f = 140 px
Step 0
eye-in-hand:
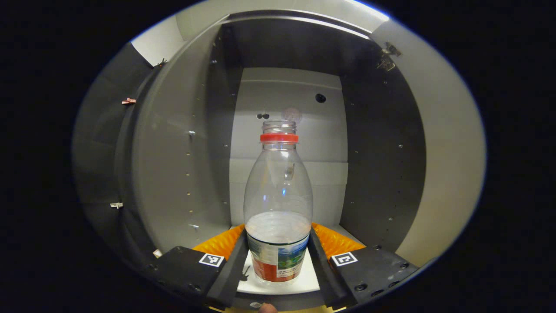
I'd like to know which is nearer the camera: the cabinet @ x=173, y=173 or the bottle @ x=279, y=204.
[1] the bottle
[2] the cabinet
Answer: 1
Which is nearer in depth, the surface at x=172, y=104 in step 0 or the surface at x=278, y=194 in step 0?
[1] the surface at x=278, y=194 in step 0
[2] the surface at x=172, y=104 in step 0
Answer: 1
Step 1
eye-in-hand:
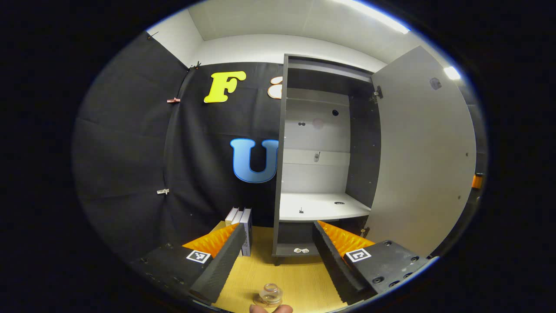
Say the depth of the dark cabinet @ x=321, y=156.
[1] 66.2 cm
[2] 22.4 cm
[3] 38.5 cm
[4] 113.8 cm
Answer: 1
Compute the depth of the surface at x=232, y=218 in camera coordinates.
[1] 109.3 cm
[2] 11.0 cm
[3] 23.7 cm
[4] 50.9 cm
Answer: 4
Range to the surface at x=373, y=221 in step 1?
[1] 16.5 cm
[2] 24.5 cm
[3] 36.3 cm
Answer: 3
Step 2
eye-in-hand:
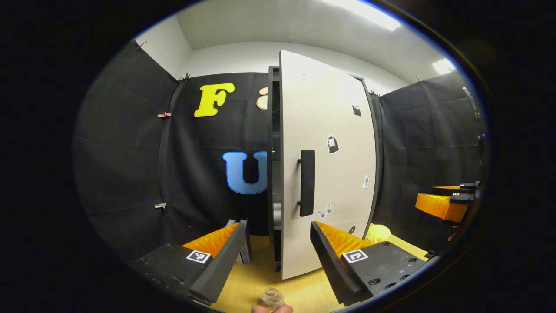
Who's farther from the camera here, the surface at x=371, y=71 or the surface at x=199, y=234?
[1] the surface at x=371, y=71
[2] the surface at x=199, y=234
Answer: 1
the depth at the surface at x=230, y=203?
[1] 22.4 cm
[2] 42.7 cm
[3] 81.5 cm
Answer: 3
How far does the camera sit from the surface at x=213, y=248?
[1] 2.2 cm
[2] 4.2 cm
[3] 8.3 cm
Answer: 3
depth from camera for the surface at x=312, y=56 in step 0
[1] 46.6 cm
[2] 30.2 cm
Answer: 2
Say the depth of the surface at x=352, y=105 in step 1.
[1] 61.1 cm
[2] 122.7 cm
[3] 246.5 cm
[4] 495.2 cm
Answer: 1
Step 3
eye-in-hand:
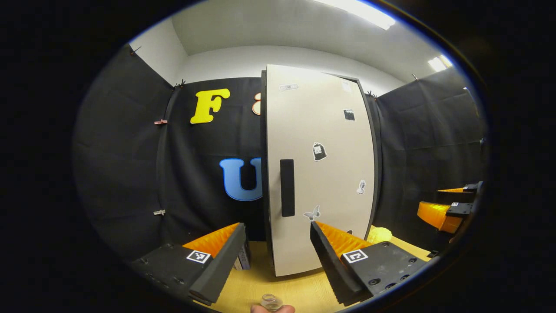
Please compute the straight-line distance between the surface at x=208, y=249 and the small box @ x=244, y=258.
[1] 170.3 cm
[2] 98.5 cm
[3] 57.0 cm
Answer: 3
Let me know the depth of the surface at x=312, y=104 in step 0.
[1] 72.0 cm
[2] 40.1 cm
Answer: 2
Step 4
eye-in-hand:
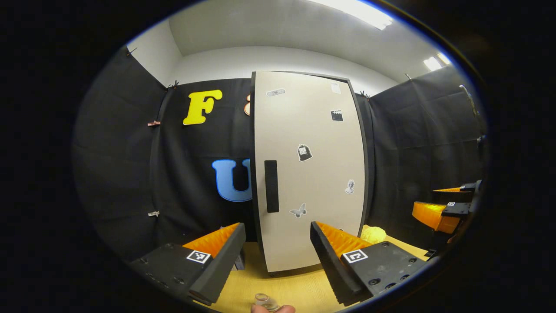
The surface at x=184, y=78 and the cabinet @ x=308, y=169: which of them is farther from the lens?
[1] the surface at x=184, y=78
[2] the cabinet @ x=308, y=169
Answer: 1
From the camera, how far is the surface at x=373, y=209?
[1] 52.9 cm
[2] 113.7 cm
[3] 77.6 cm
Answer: 3
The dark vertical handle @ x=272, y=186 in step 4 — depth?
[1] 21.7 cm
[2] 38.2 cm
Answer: 2
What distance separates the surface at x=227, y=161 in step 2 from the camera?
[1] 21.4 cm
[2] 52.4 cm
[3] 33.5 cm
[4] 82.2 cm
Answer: 4
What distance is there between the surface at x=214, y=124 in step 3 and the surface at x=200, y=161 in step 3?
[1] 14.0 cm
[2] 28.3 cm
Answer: 2
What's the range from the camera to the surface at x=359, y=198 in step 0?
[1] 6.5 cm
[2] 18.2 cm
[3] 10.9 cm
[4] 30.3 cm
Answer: 4
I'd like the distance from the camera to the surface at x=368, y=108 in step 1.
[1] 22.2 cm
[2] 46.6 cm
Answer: 2
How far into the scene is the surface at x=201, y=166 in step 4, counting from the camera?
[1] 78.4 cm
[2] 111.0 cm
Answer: 1
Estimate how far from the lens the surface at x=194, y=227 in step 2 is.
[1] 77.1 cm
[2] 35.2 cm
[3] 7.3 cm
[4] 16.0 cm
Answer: 1
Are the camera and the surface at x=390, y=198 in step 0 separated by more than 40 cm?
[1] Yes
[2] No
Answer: 2
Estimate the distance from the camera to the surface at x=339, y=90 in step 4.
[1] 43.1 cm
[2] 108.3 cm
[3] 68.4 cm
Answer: 1
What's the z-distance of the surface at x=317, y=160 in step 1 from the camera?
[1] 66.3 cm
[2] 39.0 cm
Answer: 1
